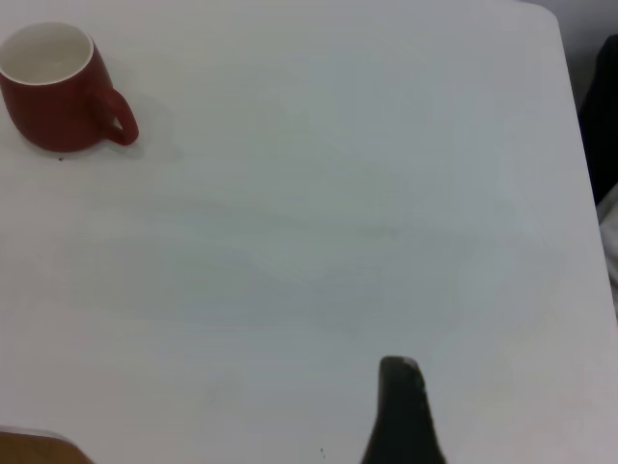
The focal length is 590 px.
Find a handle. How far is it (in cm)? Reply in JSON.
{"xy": [114, 103], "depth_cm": 51.0}
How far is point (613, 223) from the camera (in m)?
0.587
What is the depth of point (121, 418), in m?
0.442
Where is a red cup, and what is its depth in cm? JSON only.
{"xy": [63, 101], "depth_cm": 50.0}
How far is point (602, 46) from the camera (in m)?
0.768
